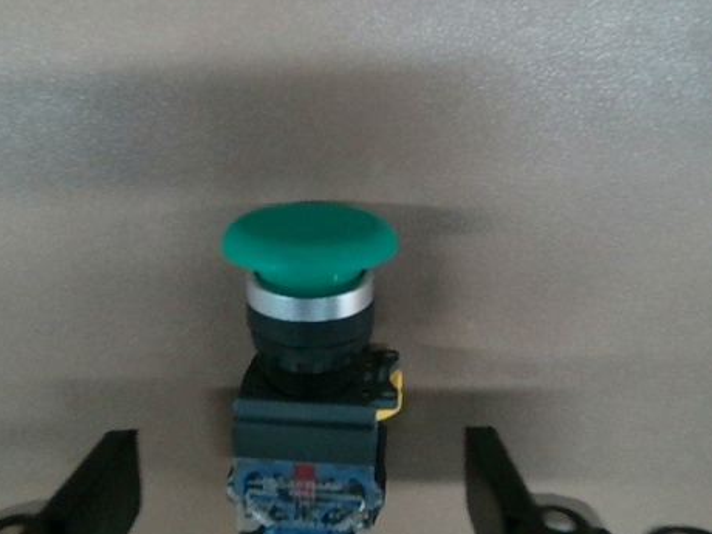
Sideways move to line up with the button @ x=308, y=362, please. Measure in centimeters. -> Right 0.3 centimetres
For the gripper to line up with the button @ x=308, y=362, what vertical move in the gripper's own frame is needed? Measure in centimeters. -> Up 3.3 centimetres
